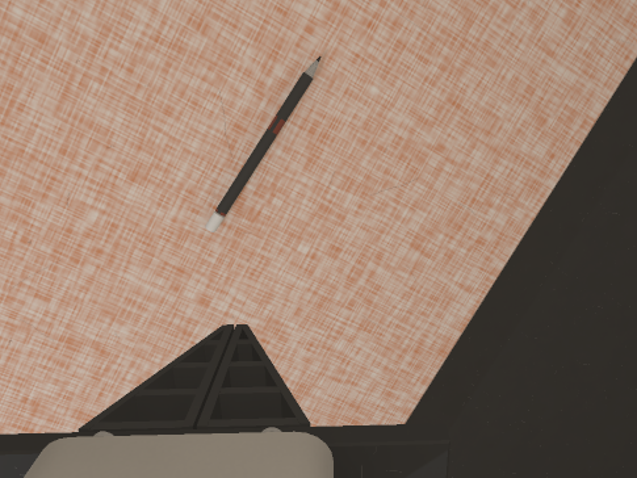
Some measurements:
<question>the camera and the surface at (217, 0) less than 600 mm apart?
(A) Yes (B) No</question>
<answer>(A)</answer>
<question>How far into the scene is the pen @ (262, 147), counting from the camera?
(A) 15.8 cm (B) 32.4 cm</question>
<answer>(B)</answer>
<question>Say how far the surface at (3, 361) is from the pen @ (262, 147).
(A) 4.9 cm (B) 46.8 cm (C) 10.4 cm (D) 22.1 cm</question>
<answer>(D)</answer>
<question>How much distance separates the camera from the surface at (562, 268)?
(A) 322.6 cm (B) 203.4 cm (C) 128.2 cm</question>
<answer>(C)</answer>
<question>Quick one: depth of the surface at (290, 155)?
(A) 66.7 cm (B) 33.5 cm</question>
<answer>(B)</answer>
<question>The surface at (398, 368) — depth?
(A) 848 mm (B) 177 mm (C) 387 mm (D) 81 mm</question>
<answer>(C)</answer>
